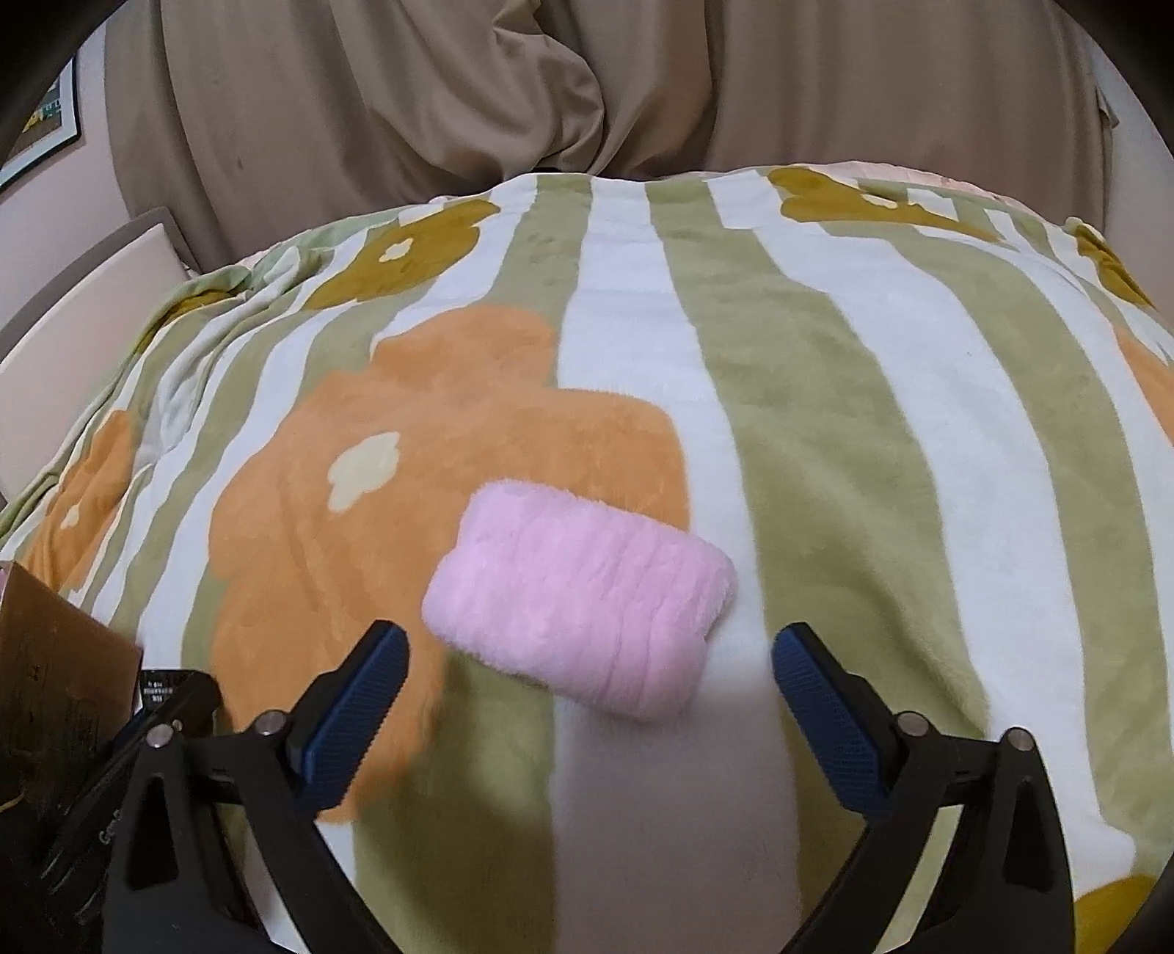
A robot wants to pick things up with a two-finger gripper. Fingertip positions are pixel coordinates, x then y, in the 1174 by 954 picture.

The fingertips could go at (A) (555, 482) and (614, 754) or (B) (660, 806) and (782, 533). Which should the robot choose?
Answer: A

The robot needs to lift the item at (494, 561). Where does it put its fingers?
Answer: [[528, 721], [623, 498]]

